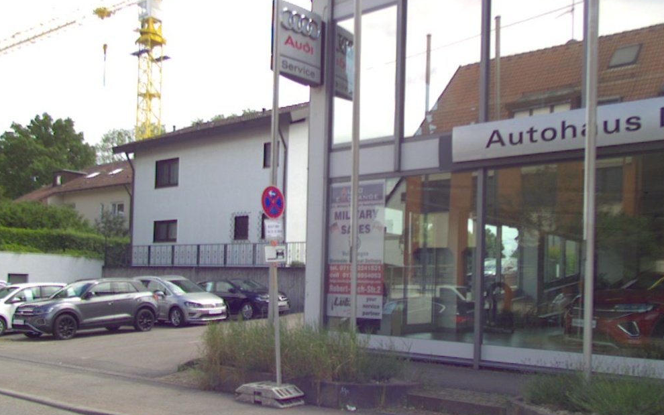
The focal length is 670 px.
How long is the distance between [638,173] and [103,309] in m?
13.2

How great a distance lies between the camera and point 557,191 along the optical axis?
14.4 metres

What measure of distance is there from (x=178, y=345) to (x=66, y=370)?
3192 mm

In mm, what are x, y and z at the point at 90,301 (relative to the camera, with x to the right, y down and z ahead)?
(-6500, 2447, 17435)

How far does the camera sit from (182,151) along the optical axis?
30.9m

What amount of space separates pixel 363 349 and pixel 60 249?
2797cm

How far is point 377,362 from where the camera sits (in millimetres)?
8283

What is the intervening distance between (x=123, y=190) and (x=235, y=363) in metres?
33.6

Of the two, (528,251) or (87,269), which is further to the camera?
(87,269)

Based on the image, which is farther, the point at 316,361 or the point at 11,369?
the point at 11,369

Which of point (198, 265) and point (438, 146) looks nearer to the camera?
point (438, 146)

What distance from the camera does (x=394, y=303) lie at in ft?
36.7

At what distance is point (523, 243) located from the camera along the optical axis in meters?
20.1

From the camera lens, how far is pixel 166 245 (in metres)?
31.0

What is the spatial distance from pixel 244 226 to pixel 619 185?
17.3m

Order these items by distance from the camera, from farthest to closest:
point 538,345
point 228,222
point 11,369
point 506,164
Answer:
point 228,222 → point 11,369 → point 506,164 → point 538,345

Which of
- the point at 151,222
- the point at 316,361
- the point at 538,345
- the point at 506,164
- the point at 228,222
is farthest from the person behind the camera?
the point at 151,222

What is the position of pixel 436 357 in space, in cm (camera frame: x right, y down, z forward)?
(159, 223, 1021)

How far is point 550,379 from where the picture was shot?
28.8 ft

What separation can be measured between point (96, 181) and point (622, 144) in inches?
1606

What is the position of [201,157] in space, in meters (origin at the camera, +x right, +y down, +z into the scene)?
(-5.88, -2.19, 29.97)

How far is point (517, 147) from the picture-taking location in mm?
9617

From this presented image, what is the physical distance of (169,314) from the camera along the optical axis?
807 inches
